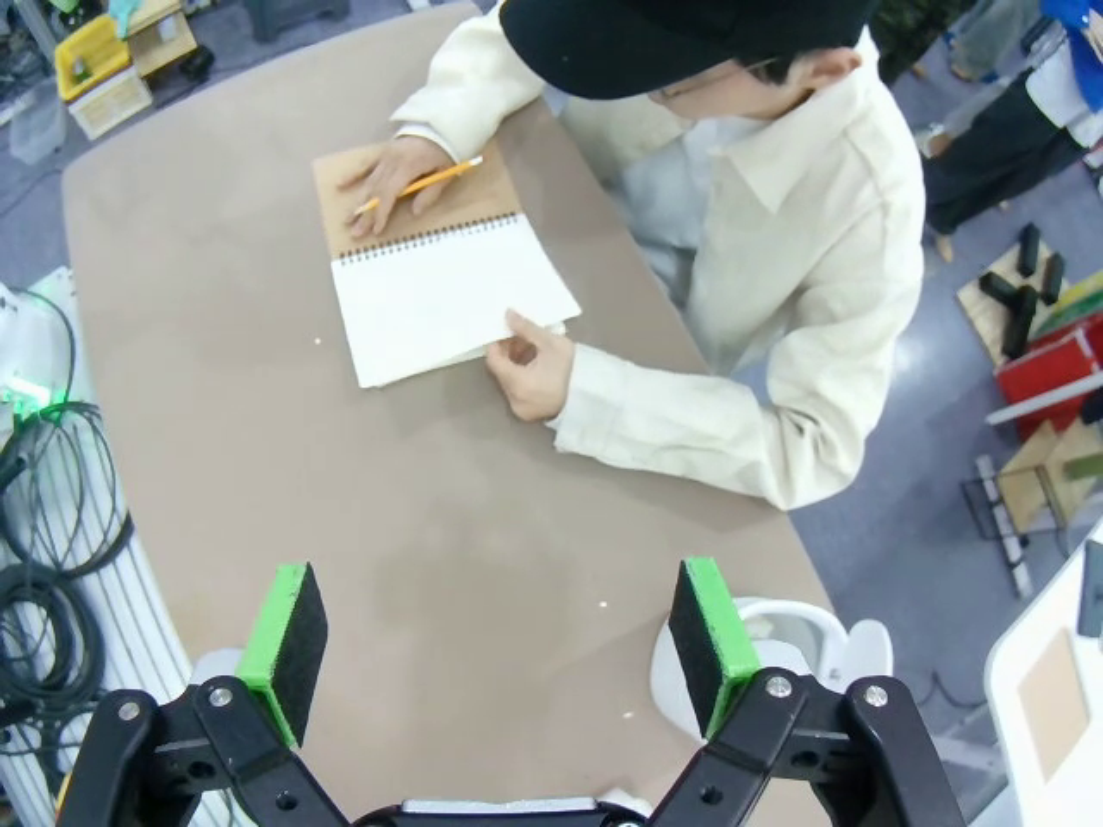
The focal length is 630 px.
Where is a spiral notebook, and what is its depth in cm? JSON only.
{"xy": [426, 288], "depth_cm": 60.8}
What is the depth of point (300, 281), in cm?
59.2
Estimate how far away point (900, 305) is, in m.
0.483
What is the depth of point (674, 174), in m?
0.663
